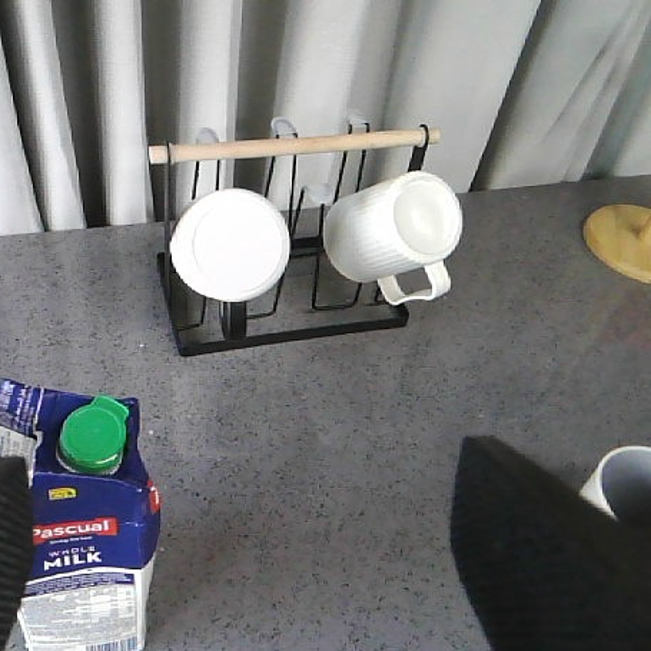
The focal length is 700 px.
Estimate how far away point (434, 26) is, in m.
0.69
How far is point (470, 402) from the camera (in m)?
0.64
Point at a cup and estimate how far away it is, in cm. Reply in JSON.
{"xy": [397, 228], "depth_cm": 56.5}
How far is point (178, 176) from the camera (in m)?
0.71
